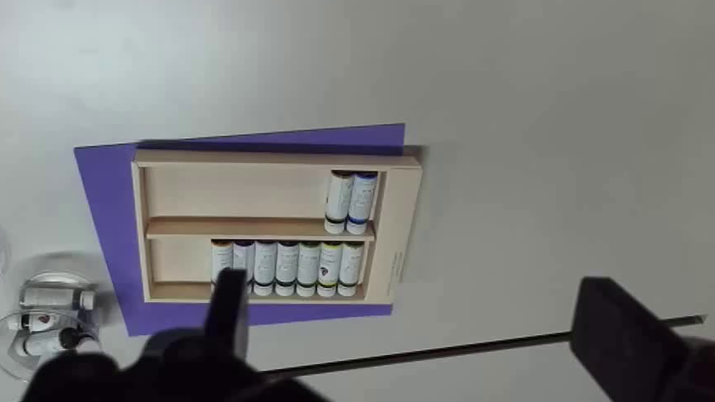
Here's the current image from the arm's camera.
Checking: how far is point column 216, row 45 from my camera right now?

21.6 in.

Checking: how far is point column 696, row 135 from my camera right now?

27.7 in.

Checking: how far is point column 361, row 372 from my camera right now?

32.6 in.

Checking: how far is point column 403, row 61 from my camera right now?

23.4 in.

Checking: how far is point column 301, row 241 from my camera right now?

26.4 in.

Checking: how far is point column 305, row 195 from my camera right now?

25.6 in.

